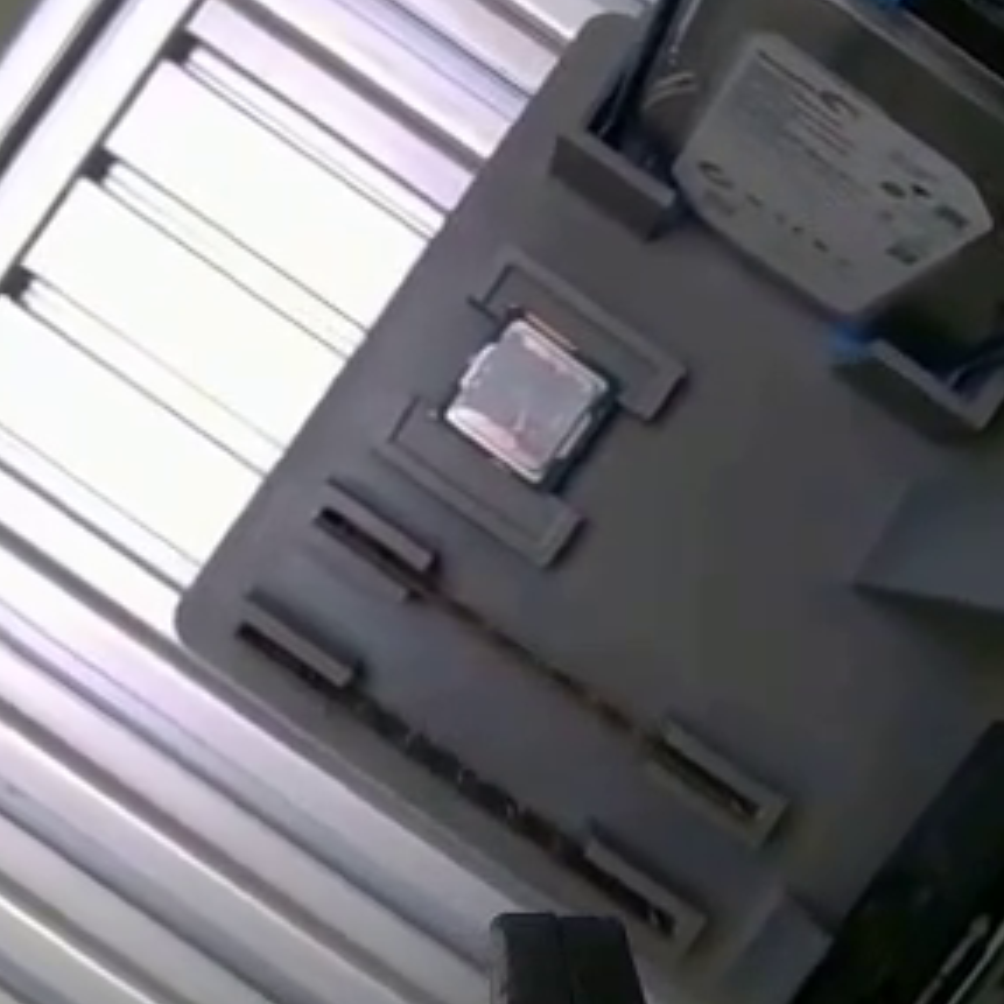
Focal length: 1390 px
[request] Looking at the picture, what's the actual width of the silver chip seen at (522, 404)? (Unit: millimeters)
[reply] 35 mm
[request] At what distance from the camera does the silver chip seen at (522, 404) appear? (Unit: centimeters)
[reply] 35.7 cm
